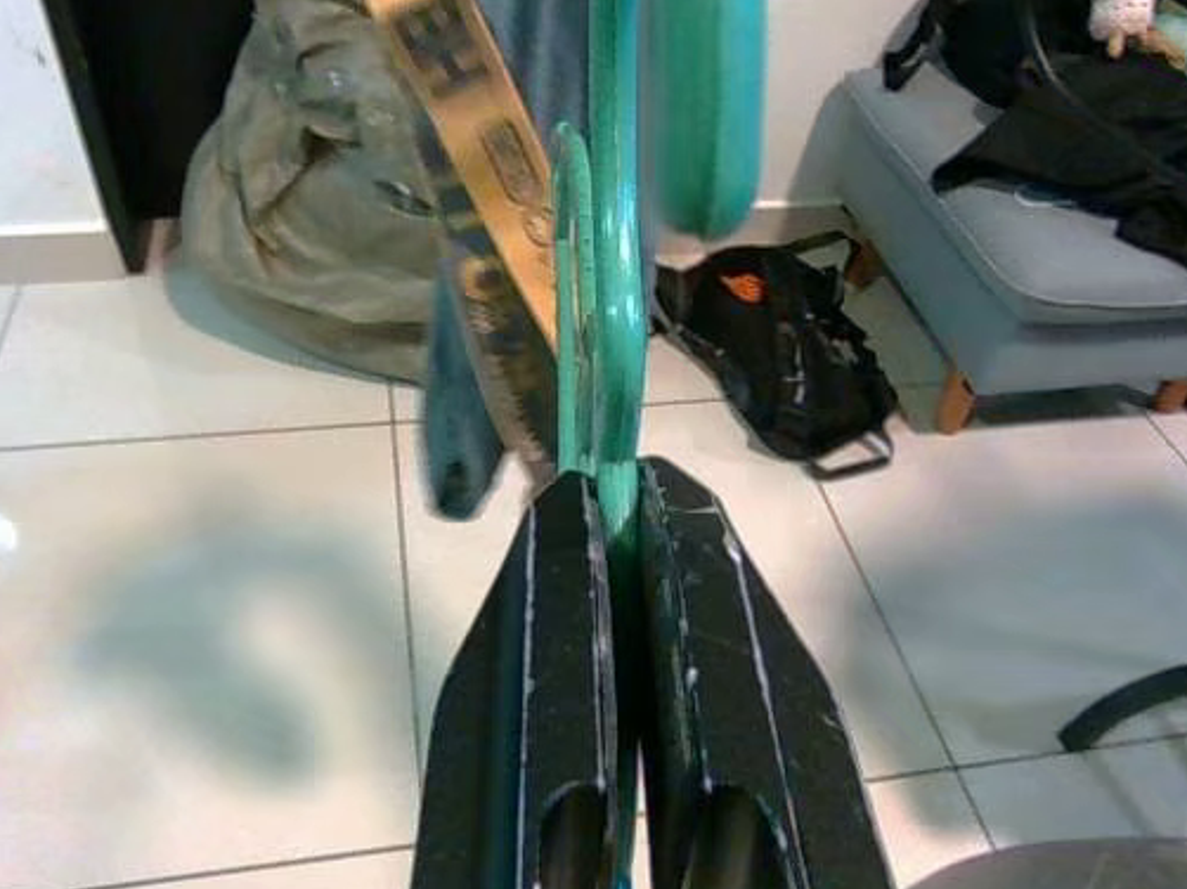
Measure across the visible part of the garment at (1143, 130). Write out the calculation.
Physical span ≈ 18.8 cm
Edges: (1117, 215), (1165, 62)
Apparent span = sqrt((1165 - 1117)^2 + (215 - 62)^2) = 160 px
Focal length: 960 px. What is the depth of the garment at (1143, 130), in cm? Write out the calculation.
Distance from the camera = focal length * physical span / apparent span = 960 * 18.8 / 160 = 112.8 cm
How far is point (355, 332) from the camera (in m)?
1.155
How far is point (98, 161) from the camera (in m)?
1.172
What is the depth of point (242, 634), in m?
0.978
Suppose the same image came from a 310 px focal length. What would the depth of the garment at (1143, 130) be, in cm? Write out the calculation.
Distance from the camera = focal length * physical span / apparent span = 310 * 18.8 / 160 = 36.4 cm
